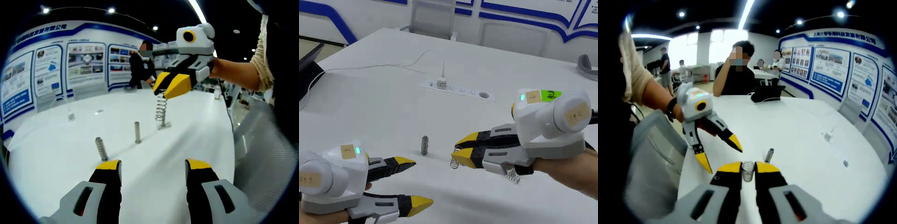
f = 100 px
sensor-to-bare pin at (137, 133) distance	242 mm.
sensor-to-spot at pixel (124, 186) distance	132 mm.
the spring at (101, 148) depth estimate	169 mm.
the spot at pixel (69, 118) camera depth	337 mm.
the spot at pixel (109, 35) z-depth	1677 mm.
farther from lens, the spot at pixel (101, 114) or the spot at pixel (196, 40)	The spot at pixel (101, 114).
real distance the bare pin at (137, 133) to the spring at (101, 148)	100 mm.
